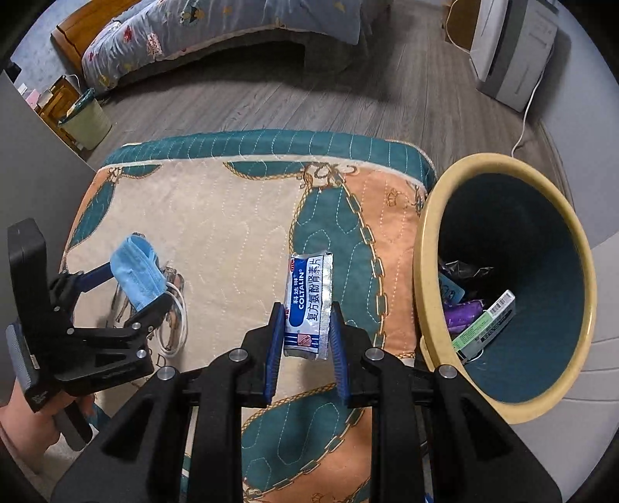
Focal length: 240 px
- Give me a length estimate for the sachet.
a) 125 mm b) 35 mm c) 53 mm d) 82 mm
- c) 53 mm
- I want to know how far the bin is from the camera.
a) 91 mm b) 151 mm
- b) 151 mm
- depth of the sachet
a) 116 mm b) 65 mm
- a) 116 mm
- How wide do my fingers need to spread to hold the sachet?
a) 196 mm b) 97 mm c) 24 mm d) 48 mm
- c) 24 mm
